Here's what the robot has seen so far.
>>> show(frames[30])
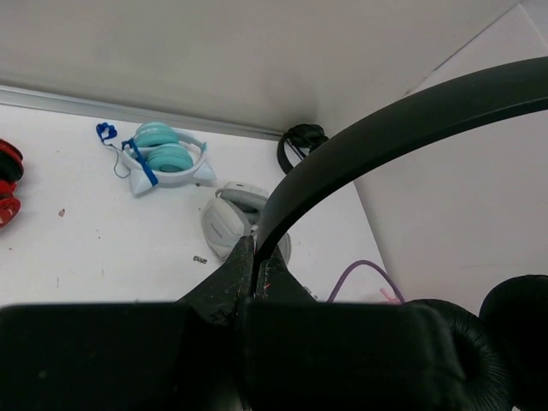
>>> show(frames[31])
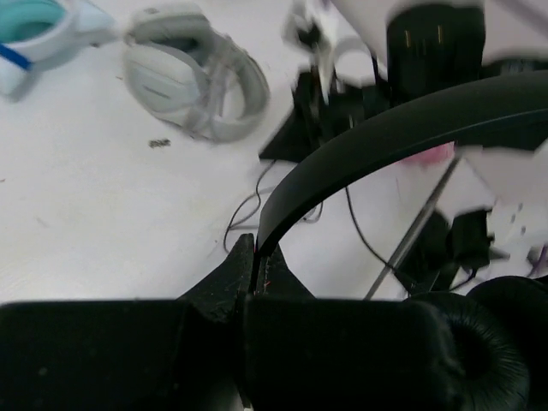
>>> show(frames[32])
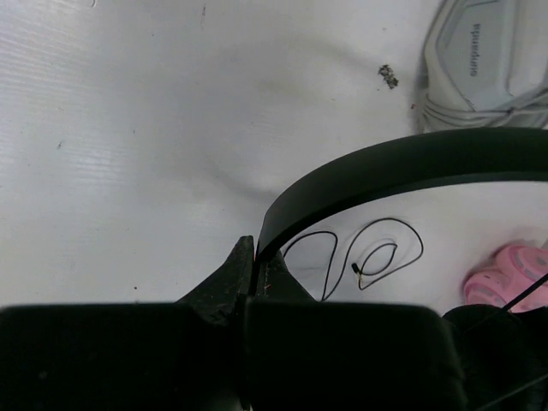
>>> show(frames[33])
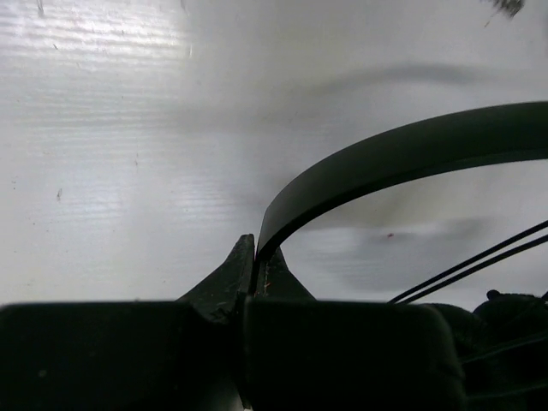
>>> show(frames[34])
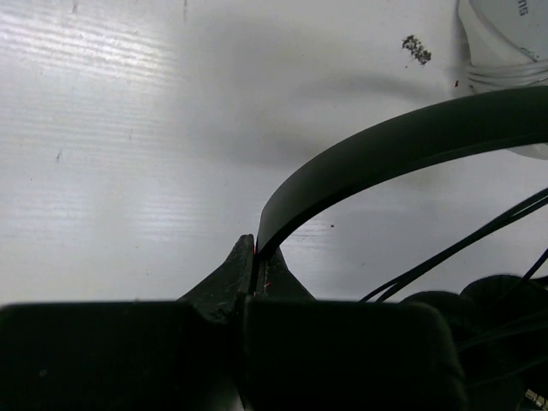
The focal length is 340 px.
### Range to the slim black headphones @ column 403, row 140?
0.091 m

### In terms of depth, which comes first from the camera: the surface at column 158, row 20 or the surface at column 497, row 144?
The surface at column 497, row 144

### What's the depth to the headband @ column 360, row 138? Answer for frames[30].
0.097 m

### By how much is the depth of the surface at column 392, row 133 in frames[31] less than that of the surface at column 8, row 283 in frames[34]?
0.165 m

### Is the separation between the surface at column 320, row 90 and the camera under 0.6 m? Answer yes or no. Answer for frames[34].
Yes

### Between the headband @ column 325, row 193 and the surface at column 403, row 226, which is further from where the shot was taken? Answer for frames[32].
The surface at column 403, row 226

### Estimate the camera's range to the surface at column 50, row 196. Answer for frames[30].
0.557 m

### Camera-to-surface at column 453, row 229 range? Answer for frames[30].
0.817 m

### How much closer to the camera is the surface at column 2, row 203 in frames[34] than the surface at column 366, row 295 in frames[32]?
0.264 m

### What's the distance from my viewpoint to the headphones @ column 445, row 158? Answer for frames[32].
0.083 m

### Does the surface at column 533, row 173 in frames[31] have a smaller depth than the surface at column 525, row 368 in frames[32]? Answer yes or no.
No

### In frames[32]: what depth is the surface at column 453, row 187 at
0.438 m

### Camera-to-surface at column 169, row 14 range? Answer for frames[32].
0.217 m

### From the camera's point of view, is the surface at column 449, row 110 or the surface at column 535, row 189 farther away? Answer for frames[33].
The surface at column 535, row 189

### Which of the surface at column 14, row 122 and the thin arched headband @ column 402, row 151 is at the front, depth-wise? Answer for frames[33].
The thin arched headband @ column 402, row 151

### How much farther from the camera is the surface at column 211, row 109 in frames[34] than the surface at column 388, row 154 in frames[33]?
0.149 m

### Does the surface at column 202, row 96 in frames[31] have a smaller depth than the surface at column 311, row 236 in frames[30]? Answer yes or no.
Yes

